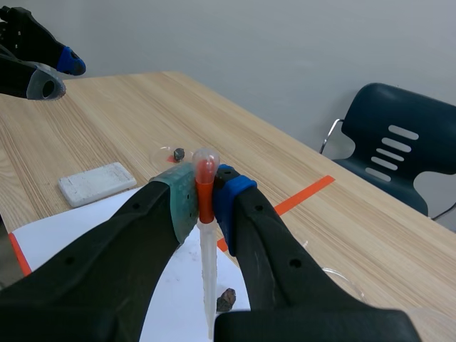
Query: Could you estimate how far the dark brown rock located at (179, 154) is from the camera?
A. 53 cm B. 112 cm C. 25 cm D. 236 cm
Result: A.
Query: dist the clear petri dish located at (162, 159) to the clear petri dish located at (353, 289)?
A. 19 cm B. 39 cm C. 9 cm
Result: B.
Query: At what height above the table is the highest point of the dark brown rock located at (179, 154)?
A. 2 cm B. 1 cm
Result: A.
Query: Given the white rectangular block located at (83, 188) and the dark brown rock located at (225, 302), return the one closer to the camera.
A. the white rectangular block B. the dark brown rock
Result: B.
